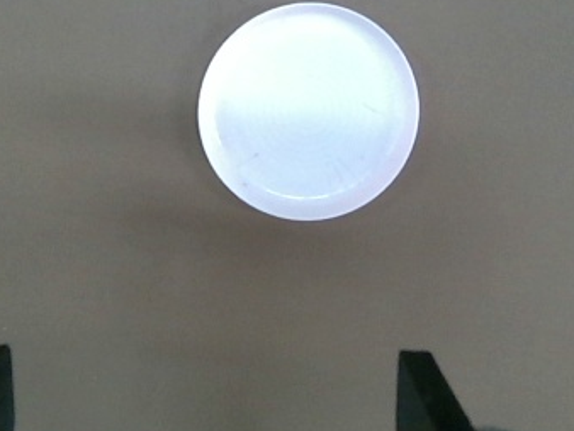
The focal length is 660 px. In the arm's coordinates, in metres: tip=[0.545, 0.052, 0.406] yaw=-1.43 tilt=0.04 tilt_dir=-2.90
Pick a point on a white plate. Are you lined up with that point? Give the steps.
White plate: at (308, 111)
Spot straight below the gripper: (234, 122)
Error right in the image: about 0.064 m
Error up in the image: about 0.007 m
Image right, in the arm's axes = (cos(yaw), sin(yaw)) = (cos(-1.43), sin(-1.43)) = (0.140, -0.990)
Image up, in the arm's axes = (-sin(yaw), cos(yaw)) = (0.990, 0.140)
Move = error right * image right + error up * image up = 0.064 * (0.140, -0.990) + 0.007 * (0.990, 0.140) = (0.016, -0.062) m
New position = tip + move = (0.545, 0.052) + (0.016, -0.062) = (0.561, -0.010) m
Length of the move = sqrt(0.016^2 + (-0.062)^2) = 0.064 m
Lined up (within 0.02 m)? 0.064 >= 0.02, so no
